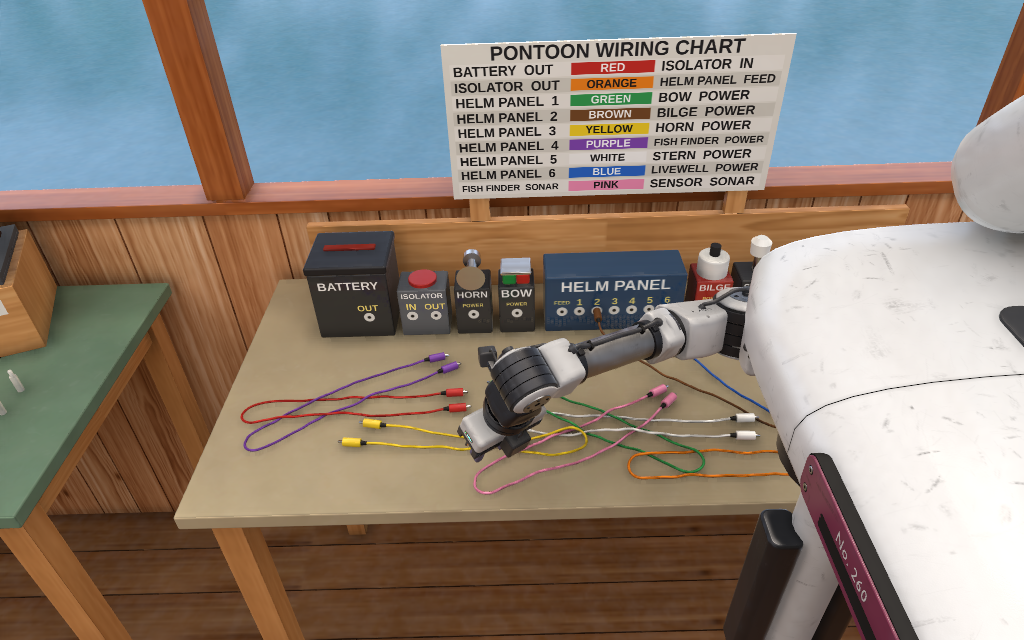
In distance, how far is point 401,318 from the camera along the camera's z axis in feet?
4.57

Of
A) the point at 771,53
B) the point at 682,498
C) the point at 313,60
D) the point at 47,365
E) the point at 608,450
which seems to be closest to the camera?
the point at 682,498

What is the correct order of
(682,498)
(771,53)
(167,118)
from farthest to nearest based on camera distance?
1. (167,118)
2. (771,53)
3. (682,498)

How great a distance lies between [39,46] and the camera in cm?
1731.9

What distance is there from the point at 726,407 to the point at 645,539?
901mm

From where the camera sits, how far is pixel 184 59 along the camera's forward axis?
1.32 metres

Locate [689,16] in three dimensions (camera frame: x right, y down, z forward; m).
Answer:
(4.464, -7.632, 17.778)

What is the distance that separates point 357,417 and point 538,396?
1.698 ft

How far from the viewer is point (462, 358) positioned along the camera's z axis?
4.456ft

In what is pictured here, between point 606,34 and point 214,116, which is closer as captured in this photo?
point 214,116

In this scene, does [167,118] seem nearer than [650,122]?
No

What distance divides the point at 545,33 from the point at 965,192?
702.92 inches

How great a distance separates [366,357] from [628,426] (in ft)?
1.70

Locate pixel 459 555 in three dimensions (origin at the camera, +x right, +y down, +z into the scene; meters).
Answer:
(-0.147, 0.659, 1.978)

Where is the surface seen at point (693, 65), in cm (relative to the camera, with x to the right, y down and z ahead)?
(32.4, -45.4, 126.0)

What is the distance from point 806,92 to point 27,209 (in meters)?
14.21

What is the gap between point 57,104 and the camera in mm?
14047

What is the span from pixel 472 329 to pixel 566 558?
87.8cm

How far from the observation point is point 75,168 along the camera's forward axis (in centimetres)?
1162.6

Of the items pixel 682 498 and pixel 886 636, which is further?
pixel 682 498

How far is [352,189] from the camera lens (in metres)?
1.52

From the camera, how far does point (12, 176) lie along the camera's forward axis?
11.45 m

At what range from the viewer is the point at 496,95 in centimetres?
129.0
